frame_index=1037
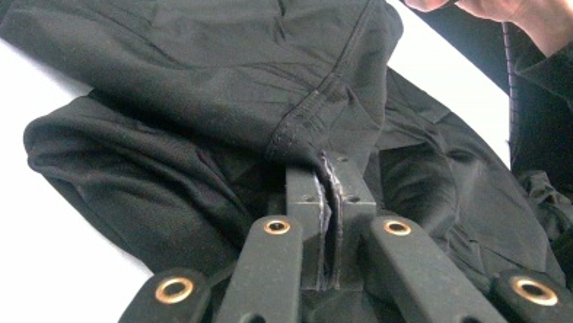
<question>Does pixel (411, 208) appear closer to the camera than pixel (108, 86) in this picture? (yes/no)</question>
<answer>no</answer>
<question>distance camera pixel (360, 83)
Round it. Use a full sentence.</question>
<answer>In camera coordinates, pixel (360, 83) has a depth of 19 cm.</answer>
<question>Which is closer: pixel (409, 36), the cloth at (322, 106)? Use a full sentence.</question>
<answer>In the comparison between pixel (409, 36) and the cloth at (322, 106), the closer to the camera is the cloth at (322, 106).</answer>
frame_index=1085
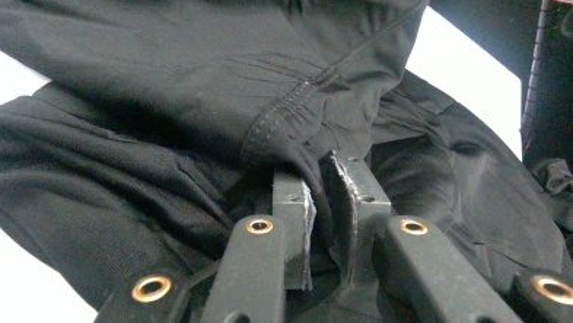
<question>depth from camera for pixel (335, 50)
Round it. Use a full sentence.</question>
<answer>From the lens, pixel (335, 50) is about 17 cm away.</answer>
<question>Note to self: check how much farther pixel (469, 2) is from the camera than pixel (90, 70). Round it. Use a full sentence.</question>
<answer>Behind pixel (90, 70), at a greater camera distance, sits pixel (469, 2), by 25 cm.</answer>
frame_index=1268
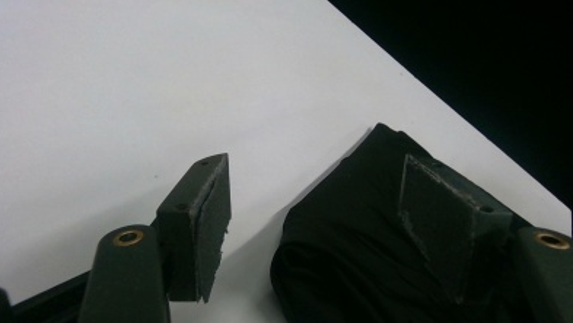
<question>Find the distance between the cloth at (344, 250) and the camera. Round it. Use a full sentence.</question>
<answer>Along the camera's viewing axis, the cloth at (344, 250) is 17 cm out.</answer>
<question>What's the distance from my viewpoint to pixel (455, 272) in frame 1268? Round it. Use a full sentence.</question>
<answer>Along the camera's viewing axis, pixel (455, 272) in frame 1268 is 7 cm out.</answer>
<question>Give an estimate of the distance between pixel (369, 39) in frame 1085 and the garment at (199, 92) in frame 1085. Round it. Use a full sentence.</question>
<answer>The segment joining pixel (369, 39) in frame 1085 and the garment at (199, 92) in frame 1085 has a length of 11 cm.</answer>
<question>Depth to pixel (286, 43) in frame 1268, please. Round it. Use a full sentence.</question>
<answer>Pixel (286, 43) in frame 1268 has a depth from the camera of 31 cm.</answer>
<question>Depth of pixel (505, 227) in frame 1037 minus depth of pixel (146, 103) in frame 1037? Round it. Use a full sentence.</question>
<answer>The distance from the camera to pixel (505, 227) in frame 1037 exceeds that to pixel (146, 103) in frame 1037 by 9 cm.</answer>
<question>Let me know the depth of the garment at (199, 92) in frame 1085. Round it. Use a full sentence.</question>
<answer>The garment at (199, 92) in frame 1085 sits 10 cm from the camera.</answer>
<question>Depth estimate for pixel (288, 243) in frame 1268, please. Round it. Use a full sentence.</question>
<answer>In camera coordinates, pixel (288, 243) in frame 1268 has a depth of 16 cm.</answer>
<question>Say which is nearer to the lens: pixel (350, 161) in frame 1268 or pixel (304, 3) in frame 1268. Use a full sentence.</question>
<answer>Comparing pixel (350, 161) in frame 1268 and pixel (304, 3) in frame 1268, the smaller distance from the camera belongs to pixel (350, 161) in frame 1268.</answer>
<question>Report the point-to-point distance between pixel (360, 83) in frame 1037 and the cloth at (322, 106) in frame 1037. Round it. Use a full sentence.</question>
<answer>The cloth at (322, 106) in frame 1037 lies at a distance from pixel (360, 83) in frame 1037 of about 4 cm.</answer>
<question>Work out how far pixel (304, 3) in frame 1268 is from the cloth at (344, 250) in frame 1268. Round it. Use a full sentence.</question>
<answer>From pixel (304, 3) in frame 1268 to the cloth at (344, 250) in frame 1268 it is 34 cm.</answer>
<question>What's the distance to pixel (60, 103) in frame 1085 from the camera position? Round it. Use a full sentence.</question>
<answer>The range from the camera to pixel (60, 103) in frame 1085 is 9 cm.</answer>
